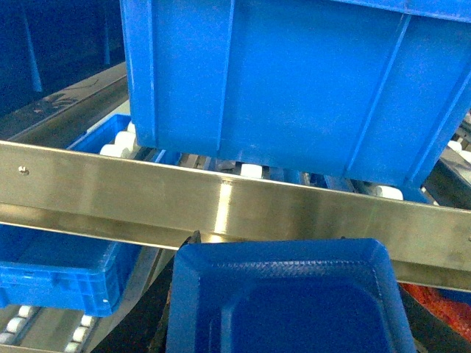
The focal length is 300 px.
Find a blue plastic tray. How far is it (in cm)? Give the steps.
Pixel: (321, 296)
Edge pixels: (171, 296), (399, 296)
Span in the image = 399 - 171 = 228 px
Real span ~ 4.8 cm
Distance = focal length * real span / span in the image = 300 * 4.8 / 228 = 6.3 cm
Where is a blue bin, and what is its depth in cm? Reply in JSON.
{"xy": [352, 88], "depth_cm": 26.3}
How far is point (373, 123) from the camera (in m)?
0.281
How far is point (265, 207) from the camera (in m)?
0.254
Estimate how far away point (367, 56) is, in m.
0.247
